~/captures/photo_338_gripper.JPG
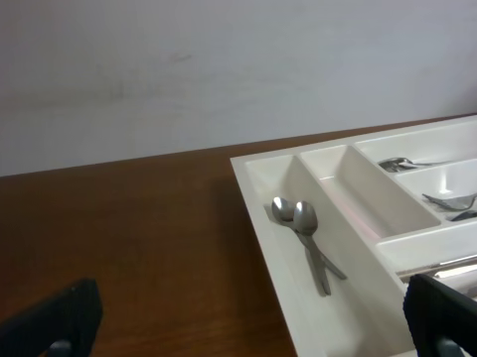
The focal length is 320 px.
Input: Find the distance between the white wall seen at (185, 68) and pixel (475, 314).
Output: 0.559 meters
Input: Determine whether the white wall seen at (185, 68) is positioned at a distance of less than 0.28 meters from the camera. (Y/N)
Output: N
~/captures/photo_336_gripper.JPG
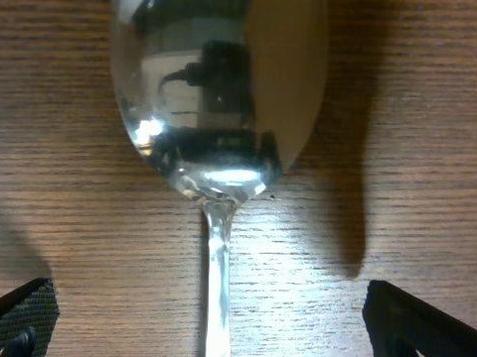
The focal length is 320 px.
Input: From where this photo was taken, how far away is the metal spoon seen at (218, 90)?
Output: 0.062 meters
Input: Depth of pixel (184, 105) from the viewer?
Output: 0.063 meters
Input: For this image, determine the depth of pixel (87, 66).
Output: 0.067 meters
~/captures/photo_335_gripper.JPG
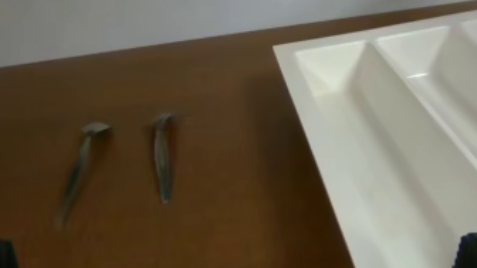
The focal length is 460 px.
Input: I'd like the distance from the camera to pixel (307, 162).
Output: 0.381 meters
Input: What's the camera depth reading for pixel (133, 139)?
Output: 0.446 meters
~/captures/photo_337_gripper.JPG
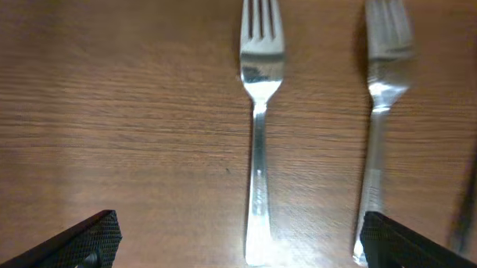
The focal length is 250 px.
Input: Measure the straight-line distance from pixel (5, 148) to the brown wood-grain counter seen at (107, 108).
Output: 0.073 meters
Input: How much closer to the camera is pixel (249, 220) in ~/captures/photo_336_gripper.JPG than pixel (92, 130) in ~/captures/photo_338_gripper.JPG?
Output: 0.507 meters
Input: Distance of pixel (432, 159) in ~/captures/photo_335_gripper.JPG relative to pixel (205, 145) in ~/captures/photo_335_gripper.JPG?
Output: 0.192 meters
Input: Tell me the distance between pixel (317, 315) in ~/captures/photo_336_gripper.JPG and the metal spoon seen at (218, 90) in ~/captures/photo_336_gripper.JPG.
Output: 0.087 meters
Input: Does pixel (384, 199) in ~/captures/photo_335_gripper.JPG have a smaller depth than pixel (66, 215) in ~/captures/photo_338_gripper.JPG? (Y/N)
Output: Y
